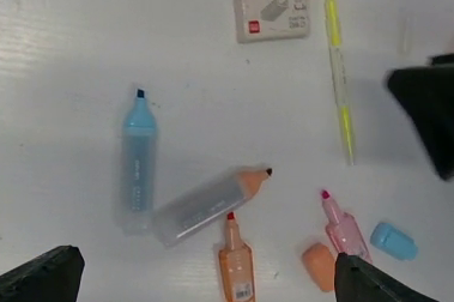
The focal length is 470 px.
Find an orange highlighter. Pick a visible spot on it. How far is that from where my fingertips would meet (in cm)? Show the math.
Where the fingertips would meet: pixel (204, 260), depth ≈ 14.9 cm
Orange highlighter: pixel (236, 257), depth ≈ 37.9 cm
Forward = object depth − fingertip depth = 37.9 − 14.9 = 23.0 cm
Right of the fingertips ≈ 1.6 cm
Down from the fingertips ≈ 2.3 cm
Total distance = √(forward² + right² + down²) = √(23.0² + 1.6² + 2.3²) = 23.2 cm
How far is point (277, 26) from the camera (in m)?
0.338
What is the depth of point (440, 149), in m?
0.272
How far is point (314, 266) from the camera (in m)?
0.406
